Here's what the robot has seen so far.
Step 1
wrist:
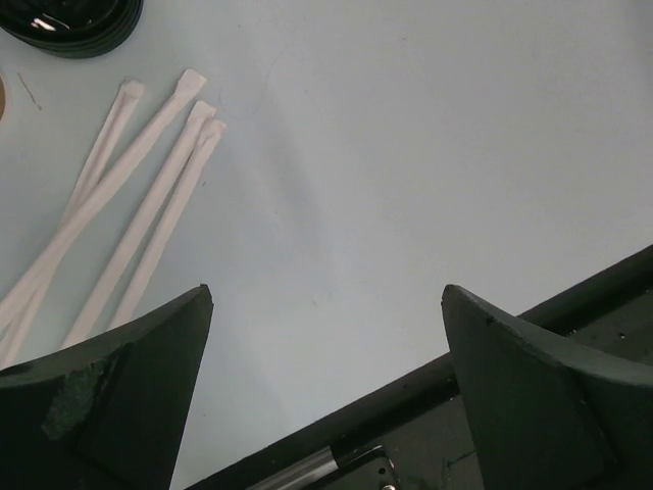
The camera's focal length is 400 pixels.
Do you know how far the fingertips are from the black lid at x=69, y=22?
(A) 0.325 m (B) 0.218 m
B
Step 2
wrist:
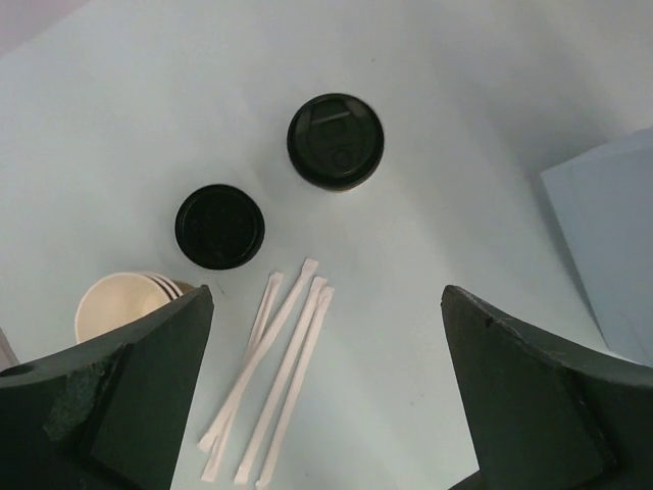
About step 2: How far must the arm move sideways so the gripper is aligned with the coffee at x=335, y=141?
right: 0.007 m
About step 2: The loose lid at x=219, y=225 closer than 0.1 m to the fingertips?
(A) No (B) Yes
A
